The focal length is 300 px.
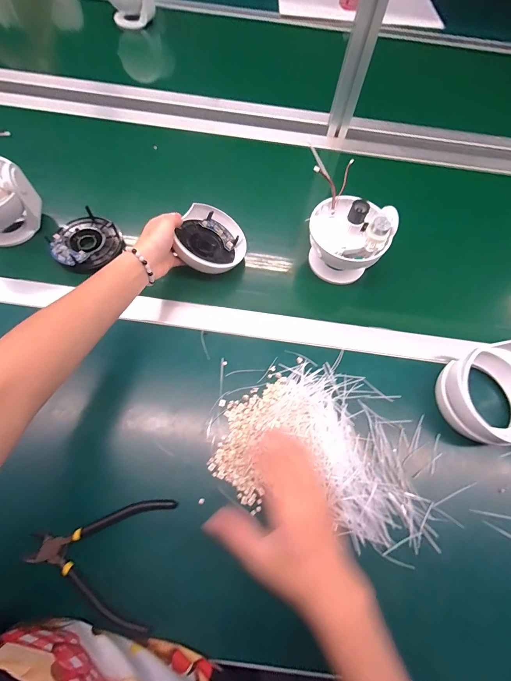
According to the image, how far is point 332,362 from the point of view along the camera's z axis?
425 millimetres

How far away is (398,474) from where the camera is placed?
1.212ft

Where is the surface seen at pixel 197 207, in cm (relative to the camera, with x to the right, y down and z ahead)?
(-9.1, -20.9, 47.3)

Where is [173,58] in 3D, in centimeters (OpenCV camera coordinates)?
(-30.5, -104.8, 111.9)

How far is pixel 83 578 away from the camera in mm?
308

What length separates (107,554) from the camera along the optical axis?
32.0 centimetres

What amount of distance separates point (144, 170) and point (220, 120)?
0.203 meters

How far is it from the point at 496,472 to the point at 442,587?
0.486ft

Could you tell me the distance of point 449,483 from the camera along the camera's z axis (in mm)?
368

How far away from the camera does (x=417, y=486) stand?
0.365 metres

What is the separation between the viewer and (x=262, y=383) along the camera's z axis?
0.403 m

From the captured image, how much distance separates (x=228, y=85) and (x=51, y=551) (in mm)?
1521

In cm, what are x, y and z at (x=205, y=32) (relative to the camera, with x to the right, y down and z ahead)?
(-17.4, -107.7, 105.3)

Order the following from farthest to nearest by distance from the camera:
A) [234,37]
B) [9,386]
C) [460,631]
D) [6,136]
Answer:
[234,37] → [6,136] → [460,631] → [9,386]

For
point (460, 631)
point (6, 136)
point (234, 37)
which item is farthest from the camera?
point (234, 37)

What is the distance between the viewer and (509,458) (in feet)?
1.257

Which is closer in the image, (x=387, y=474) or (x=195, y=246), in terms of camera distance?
(x=387, y=474)

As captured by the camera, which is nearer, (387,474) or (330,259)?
(387,474)

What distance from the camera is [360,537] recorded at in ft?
1.108

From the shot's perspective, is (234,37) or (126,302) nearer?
(126,302)

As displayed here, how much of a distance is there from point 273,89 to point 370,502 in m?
1.445

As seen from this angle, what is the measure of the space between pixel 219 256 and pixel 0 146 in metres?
0.372

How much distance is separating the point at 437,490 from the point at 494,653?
6.20 inches
